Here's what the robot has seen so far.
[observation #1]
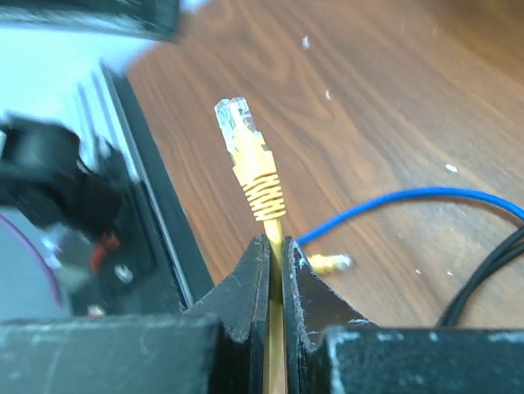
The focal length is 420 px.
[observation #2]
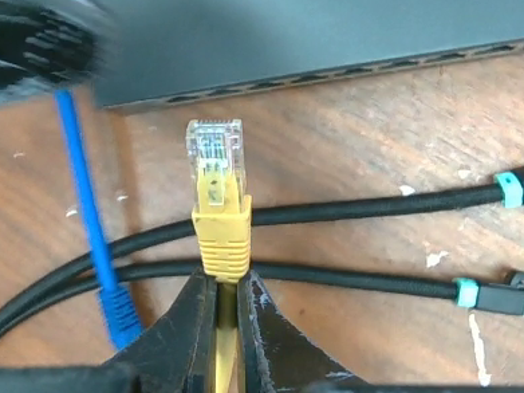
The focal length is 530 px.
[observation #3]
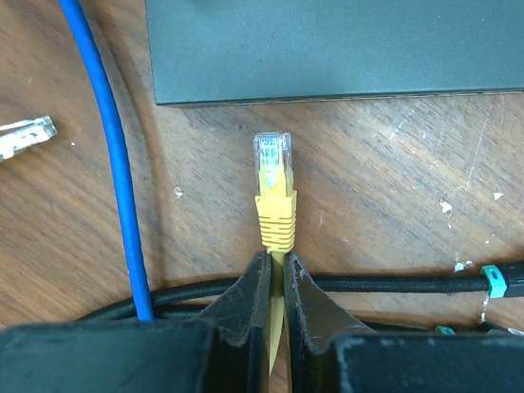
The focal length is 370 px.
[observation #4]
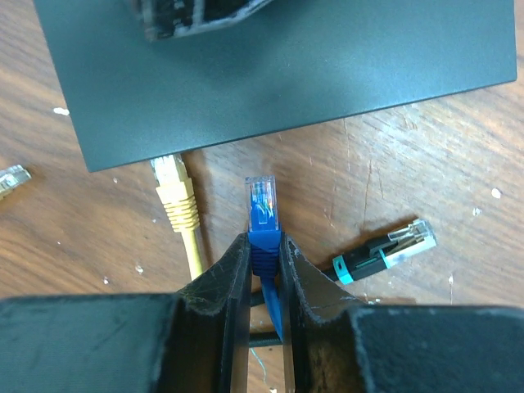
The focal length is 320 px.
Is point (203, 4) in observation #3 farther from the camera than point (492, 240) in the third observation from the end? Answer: no
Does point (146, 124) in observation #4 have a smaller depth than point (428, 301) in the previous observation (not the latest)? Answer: yes
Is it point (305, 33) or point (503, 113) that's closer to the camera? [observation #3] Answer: point (305, 33)
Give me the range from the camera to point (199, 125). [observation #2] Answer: 4.4 inches
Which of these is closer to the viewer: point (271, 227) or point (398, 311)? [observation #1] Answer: point (271, 227)
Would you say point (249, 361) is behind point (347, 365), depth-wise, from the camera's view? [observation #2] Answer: no
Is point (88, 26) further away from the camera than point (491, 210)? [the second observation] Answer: no
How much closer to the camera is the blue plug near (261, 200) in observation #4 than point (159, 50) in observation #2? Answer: 1.8 inches
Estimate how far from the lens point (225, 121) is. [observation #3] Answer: 5.7 inches
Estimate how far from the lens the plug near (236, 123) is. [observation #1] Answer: 5.7 inches
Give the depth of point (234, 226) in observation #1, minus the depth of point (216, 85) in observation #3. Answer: 11.4 inches
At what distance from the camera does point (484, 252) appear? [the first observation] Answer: 11.3 inches
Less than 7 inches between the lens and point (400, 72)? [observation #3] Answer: yes
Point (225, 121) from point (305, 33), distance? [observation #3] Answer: 1.8 inches
